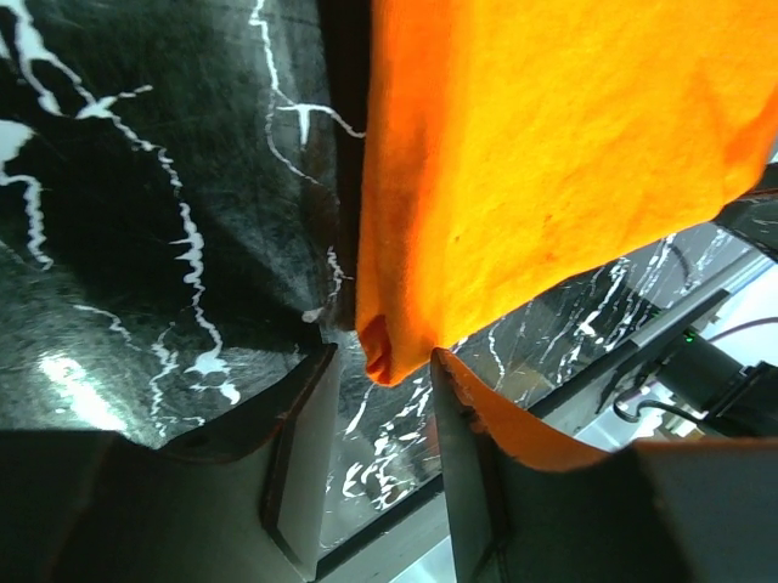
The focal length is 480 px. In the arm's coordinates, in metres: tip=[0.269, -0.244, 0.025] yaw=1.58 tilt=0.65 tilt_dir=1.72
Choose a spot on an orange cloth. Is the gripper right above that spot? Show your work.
Orange cloth: at (550, 134)
Where the gripper would land: (384, 357)
Offset right in the image ≈ 0.057 m
Offset up in the image ≈ 0.057 m
Image right, in the arm's axes = (cos(yaw), sin(yaw)) = (cos(1.58), sin(1.58)) = (-0.009, 1.000)
Image up, in the arm's axes = (-sin(yaw), cos(yaw)) = (-1.000, -0.009)
Move = offset right × image right + offset up × image up = 0.057 × (-0.009, 1.000) + 0.057 × (-1.000, -0.009) = (-0.058, 0.056) m
Goal = tip + move = (0.269, -0.244) + (-0.058, 0.056) = (0.211, -0.188) m
Length of the move = √((-0.058)² + 0.056²) = 0.081 m
Lined up (within 0.02 m)? 0.081 ≥ 0.02, so no
